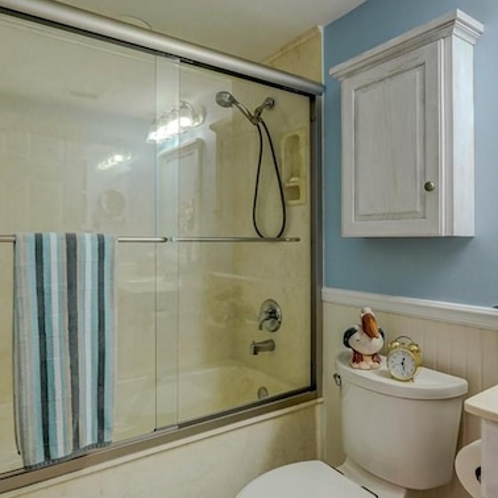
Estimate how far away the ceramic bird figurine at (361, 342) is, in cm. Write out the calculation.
Opposite edges: (364, 307), (364, 369)
Physical size ≈ 21.5 cm
Apparent size = 369 - 307 = 62 px
Focal length ≈ 400 px
Depth = focal length · physical size / apparent size = 400 · 21.5 / 62 = 138.7 cm
